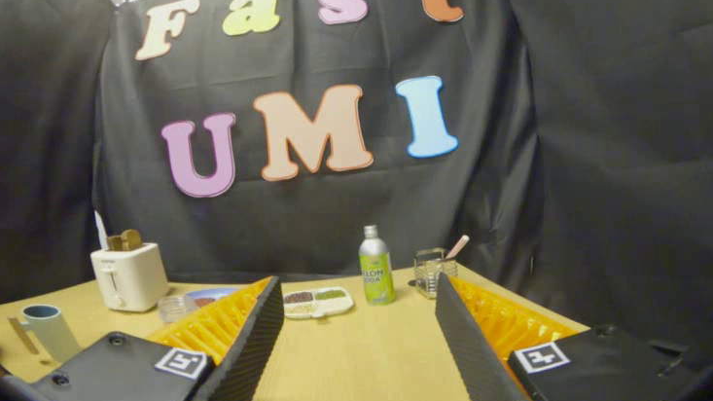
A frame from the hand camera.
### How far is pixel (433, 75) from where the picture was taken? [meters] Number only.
1.016

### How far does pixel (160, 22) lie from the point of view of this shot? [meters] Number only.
1.068

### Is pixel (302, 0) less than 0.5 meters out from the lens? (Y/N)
N

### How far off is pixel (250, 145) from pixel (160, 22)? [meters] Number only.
0.918

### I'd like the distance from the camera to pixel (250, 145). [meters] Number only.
1.041

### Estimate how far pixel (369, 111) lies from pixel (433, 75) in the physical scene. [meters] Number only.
0.279

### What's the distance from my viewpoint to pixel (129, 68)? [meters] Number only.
1.051

